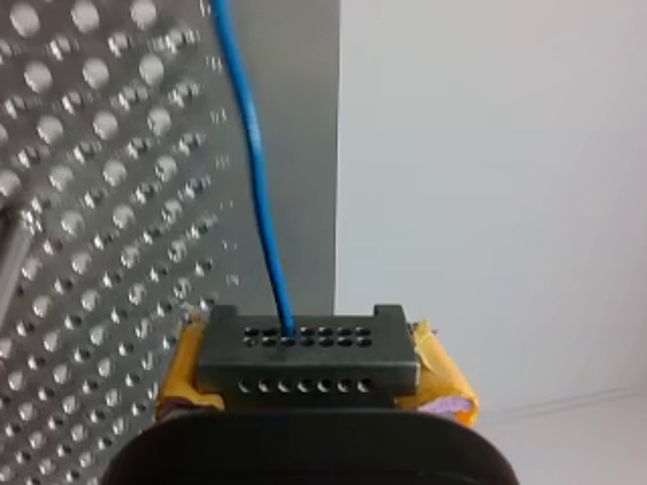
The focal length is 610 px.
- Quick one: depth of pixel (508,239) (centimeters)?
- roughly 116.2 centimetres
- Depth of pixel (160,205) from the viewer (centimeters)?
- roughly 25.2 centimetres
- depth from camera for pixel (300,225)
(in centimeters)
- roughly 27.3 centimetres
- Taking pixel (221,73) as the closer one, how much farther is pixel (542,207) (centimeters)?
- roughly 91.4 centimetres
- Pixel (108,413) nearer to the lens than pixel (573,186)?
- yes
- How much is the distance from pixel (300,225) to pixel (508,239) (centimeters)?
- roughly 95.8 centimetres
- dist pixel (573,186) to pixel (108,413) (centimeters)?
- roughly 103.3 centimetres
